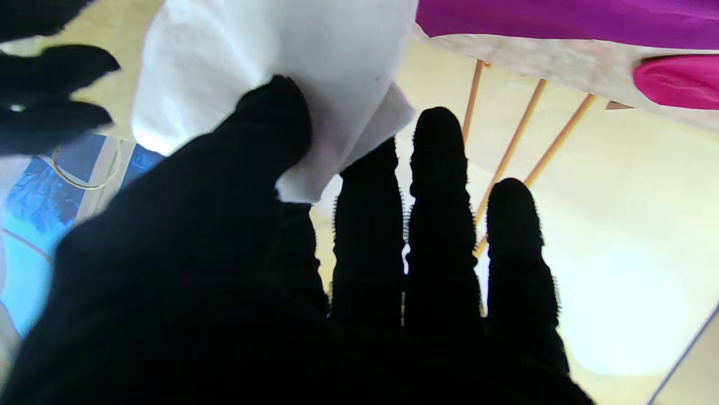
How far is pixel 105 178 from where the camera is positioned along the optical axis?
60.9 centimetres

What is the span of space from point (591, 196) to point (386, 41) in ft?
1.472

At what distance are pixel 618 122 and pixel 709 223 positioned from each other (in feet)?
0.513

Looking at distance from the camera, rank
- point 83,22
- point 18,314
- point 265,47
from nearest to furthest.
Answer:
point 265,47
point 83,22
point 18,314

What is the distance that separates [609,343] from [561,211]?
0.610ft

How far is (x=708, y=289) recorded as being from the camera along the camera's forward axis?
361mm

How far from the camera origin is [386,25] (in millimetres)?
89

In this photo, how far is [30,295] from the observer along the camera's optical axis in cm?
64.0

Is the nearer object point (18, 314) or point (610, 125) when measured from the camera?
point (610, 125)

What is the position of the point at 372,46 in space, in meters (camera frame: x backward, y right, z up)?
(-0.091, 0.003, 0.045)

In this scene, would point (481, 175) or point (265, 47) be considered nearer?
point (265, 47)

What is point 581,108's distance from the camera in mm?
419

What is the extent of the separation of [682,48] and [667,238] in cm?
28.2

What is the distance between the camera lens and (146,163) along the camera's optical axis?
60.2cm

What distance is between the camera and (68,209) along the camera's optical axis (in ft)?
2.042

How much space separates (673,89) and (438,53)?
12.47 inches

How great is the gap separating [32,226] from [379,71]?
0.897 meters

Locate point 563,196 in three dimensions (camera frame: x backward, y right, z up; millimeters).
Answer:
(-432, 284, 2)

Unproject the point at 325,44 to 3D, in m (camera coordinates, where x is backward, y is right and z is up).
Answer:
(-0.092, -0.011, 0.046)

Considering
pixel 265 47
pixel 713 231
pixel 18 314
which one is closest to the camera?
pixel 265 47

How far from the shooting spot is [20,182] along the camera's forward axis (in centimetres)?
64.9

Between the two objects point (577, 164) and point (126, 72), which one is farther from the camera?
point (577, 164)

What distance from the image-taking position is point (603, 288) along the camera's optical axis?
412mm
